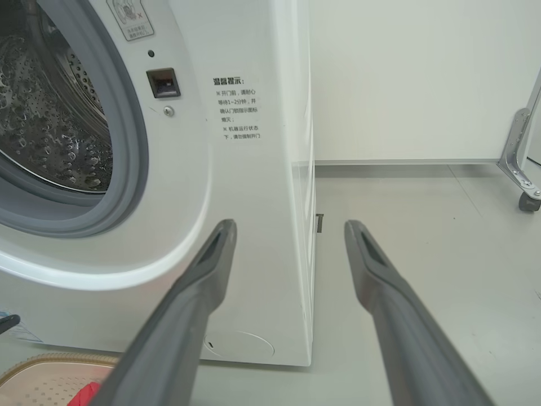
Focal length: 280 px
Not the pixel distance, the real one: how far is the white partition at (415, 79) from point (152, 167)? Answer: approx. 74.9 centimetres
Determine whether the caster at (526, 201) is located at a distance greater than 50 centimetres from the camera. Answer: yes
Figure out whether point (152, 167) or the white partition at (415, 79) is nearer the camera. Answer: point (152, 167)
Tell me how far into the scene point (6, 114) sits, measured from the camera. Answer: approx. 46.8 centimetres
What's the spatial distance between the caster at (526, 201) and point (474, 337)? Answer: approx. 47.1 centimetres
